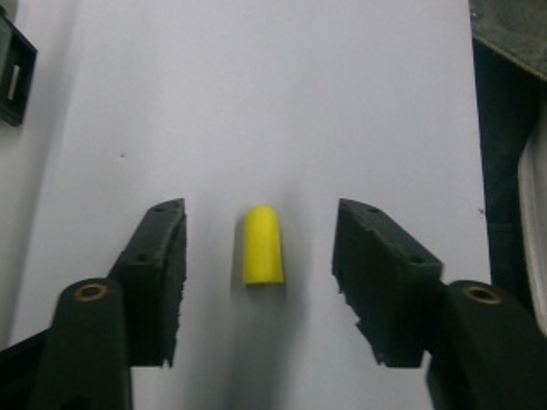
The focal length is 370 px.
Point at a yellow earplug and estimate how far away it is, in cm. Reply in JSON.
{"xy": [264, 248], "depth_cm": 11.4}
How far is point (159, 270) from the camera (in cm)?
6.5
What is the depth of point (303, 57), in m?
0.142
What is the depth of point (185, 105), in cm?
13.3
